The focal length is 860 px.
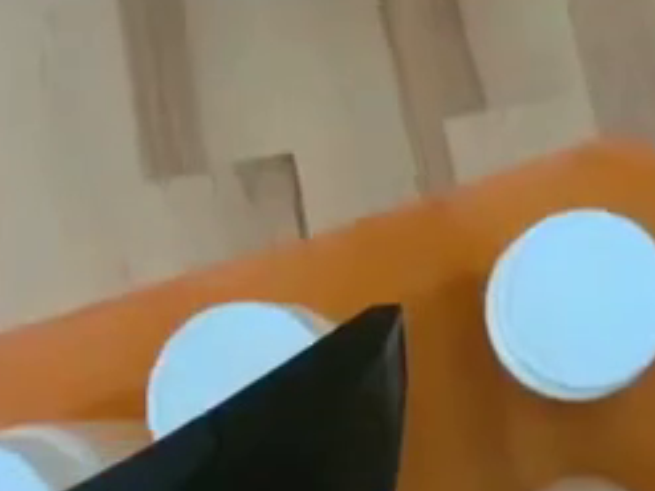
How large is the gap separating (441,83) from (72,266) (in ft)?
0.380

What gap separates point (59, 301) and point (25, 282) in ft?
0.037

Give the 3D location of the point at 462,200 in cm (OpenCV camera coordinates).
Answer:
(3.9, -1.3, 24.5)

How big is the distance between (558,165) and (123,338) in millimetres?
130

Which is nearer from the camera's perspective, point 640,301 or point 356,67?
point 640,301

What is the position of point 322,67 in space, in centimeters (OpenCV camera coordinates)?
(-0.1, -5.3, 26.0)

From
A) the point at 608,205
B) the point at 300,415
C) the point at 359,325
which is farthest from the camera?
the point at 608,205

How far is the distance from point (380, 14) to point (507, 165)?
0.061 meters

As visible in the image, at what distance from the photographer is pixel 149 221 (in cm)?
26.2

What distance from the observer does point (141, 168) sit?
265 mm

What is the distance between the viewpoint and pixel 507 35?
25.0 centimetres

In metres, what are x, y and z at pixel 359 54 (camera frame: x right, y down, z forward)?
(0.010, -0.057, 0.258)

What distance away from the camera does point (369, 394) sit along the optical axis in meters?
0.089

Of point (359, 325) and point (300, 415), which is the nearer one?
point (300, 415)

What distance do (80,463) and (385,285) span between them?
0.293ft

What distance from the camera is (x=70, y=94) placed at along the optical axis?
0.895 feet

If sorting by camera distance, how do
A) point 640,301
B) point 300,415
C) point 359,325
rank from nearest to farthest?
point 300,415
point 359,325
point 640,301

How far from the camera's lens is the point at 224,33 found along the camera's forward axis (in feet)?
0.878

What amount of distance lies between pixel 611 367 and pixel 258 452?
10.7 centimetres

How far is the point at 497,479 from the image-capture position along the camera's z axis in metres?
0.230

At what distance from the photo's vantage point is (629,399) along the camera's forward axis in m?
0.226

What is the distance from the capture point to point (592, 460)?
225 millimetres

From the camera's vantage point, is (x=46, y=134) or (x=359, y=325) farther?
(x=46, y=134)
